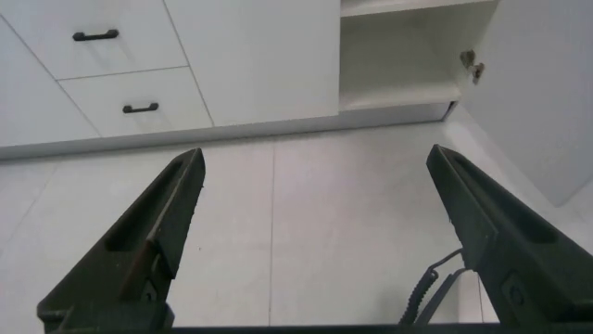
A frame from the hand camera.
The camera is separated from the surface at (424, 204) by 32.3 inches.
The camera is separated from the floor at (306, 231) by 31.4 inches.
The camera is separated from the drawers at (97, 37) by 27.1 inches.
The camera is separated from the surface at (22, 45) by 28.2 inches.
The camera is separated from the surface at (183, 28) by 27.4 inches.
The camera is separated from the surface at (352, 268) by 28.4 inches.
